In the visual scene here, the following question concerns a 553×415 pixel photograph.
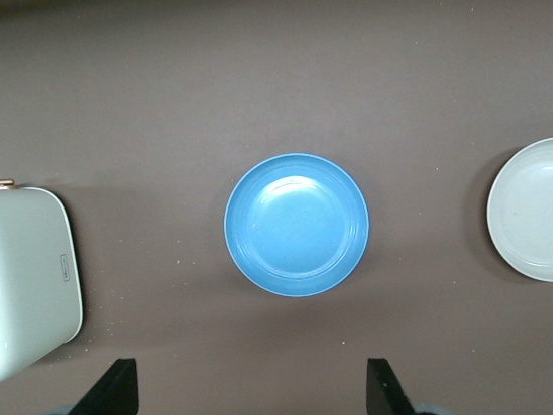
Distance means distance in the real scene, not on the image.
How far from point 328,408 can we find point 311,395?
0.033 m

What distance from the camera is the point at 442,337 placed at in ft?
1.846

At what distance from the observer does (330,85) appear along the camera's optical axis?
553 millimetres

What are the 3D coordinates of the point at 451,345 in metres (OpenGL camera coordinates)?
(0.258, -0.204, -0.563)

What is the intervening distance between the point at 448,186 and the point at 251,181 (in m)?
0.280

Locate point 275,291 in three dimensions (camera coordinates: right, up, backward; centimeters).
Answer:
(-0.1, -11.9, -54.8)

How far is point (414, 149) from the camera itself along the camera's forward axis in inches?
21.74

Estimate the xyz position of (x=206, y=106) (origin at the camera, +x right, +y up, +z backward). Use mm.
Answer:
(-99, 144, -559)

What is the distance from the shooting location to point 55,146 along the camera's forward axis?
1.863 feet

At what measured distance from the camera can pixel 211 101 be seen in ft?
1.832

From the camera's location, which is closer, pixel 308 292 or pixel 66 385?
pixel 308 292

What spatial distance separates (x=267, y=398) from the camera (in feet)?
1.887

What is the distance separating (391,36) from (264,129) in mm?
219

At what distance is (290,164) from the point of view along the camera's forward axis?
1.782 ft

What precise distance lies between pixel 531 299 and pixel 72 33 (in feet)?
2.515

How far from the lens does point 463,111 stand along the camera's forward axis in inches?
21.56

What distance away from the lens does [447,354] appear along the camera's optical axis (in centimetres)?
56.4

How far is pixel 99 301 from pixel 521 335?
62.7cm

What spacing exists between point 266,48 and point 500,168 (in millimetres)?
372

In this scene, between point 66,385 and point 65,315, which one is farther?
point 66,385
